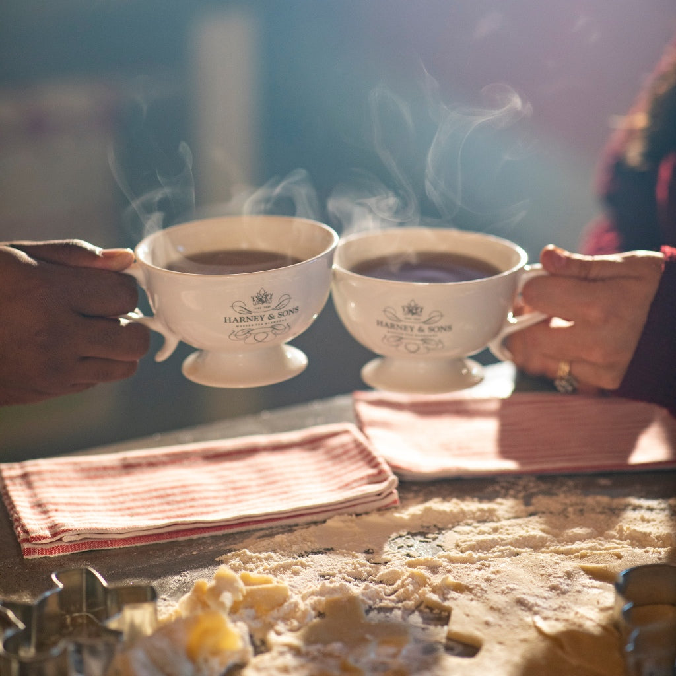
The depth of the white teacup @ (428, 308) is 23 in.
Edge to edge, the white teacup @ (428, 308) spans 4 in.
The longest side of the teacup handle @ (150, 319) is approximately 2 in.
The overall length of the teacup pedestal base @ (245, 366) works out to 3 in.
